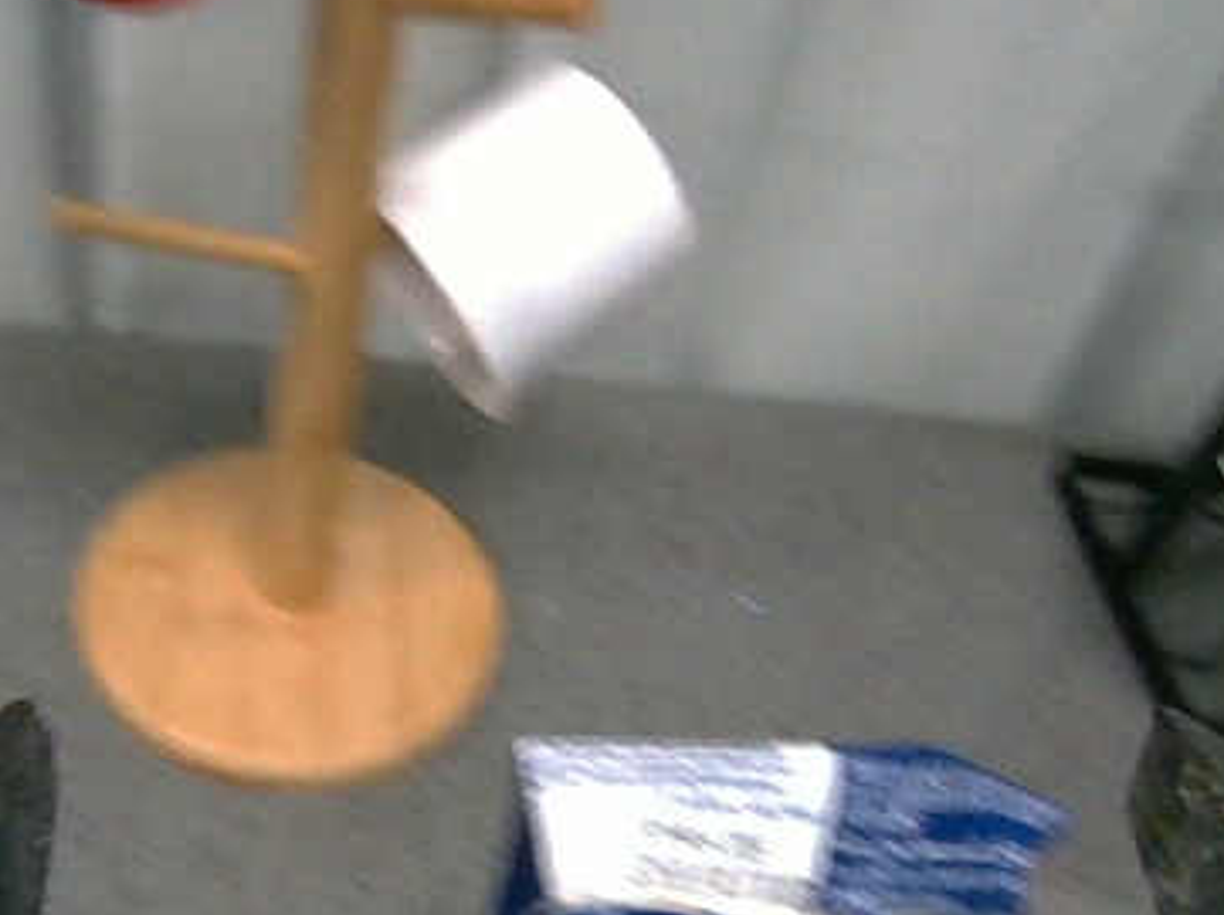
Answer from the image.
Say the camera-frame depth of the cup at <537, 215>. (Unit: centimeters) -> ~32.8cm
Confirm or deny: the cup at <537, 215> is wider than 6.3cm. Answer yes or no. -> yes
